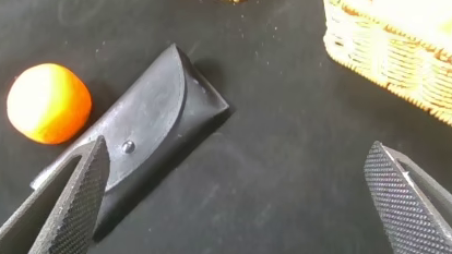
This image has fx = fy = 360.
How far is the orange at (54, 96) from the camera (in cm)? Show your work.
Actual size ~ 7.0 cm
Edge pixels: (20, 131), (75, 76)
Apparent size = sqrt((75 - 20)**2 + (131 - 76)**2) = 78 px
Distance from the camera = focal length * actual size / apparent size = 360 * 7.0 / 78 = 32.3 cm
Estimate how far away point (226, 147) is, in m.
0.281
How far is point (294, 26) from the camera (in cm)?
29.9
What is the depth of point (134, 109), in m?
0.287
